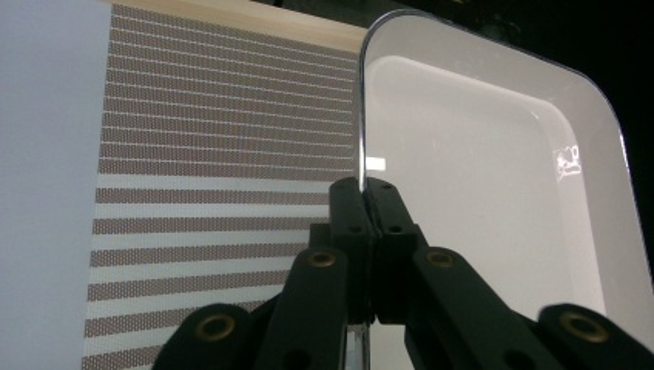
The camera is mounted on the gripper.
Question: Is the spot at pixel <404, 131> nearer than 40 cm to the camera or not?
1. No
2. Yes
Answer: 2

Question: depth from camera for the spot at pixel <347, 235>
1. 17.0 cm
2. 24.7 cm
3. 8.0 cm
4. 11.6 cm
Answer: 3

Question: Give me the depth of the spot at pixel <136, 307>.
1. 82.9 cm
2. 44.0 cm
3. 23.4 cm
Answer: 3

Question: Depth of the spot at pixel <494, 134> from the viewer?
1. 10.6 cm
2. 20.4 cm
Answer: 2

